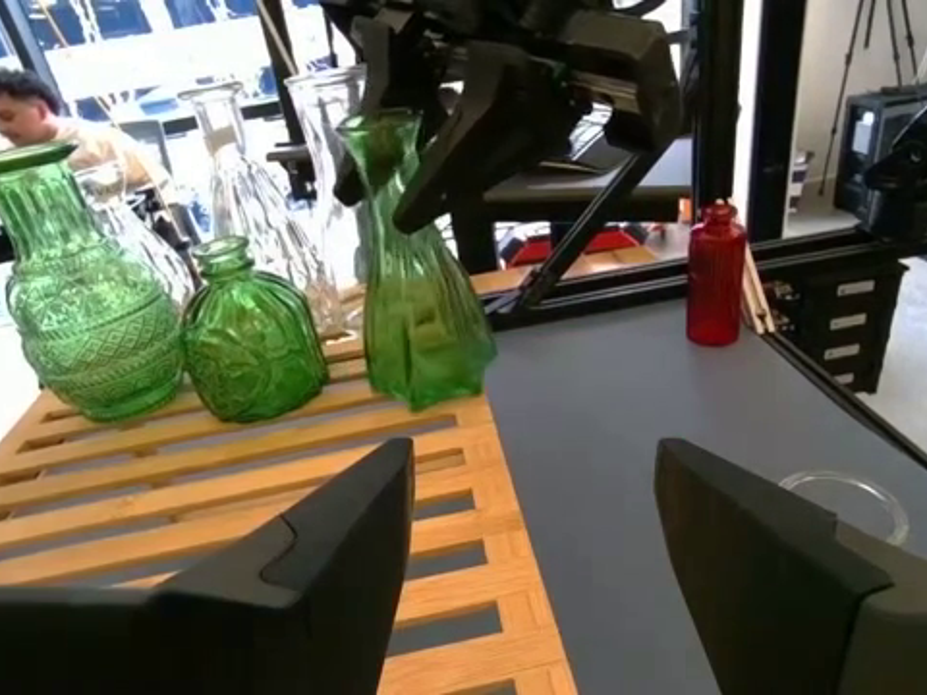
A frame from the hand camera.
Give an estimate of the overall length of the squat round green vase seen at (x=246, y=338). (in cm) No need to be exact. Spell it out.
Nine centimetres

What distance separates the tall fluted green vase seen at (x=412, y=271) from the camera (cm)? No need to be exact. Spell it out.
Twenty-seven centimetres

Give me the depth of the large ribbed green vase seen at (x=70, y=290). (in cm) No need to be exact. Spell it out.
Twenty-nine centimetres

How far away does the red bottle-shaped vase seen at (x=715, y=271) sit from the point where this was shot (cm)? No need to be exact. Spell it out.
Sixty centimetres

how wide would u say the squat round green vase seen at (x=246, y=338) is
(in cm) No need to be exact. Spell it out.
Six centimetres

